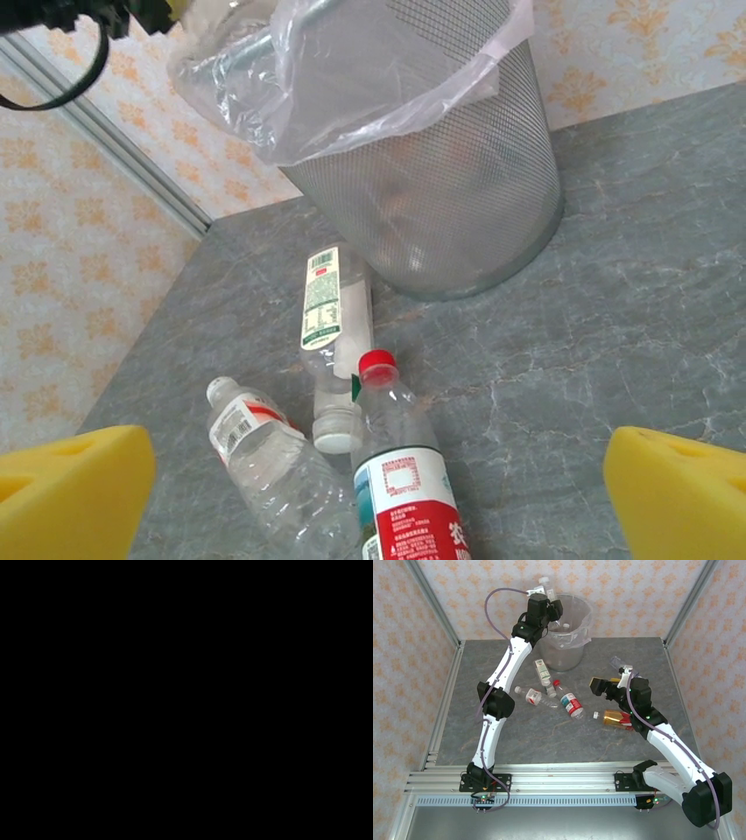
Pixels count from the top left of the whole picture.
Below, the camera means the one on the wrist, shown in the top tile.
In 3D, how far are the fingertips from the white-capped bottle at pixel 263,448?

It's 30.2 centimeters.

which direction should the robot hand go, and how much, to face the red-capped bottle at pixel 396,468 straight on

Slide 1.2 centimeters to the right and 16.7 centimeters down.

Tell me whether the jaws would still fall short of the green-and-white labelled bottle at pixel 332,303 once pushed 13 centimeters along their axis. Yes or no?

Yes.

After a 26 centimeters push forward along its pointing axis, is the end effector still shy of the red-capped bottle at pixel 396,468? Yes or no?

No.

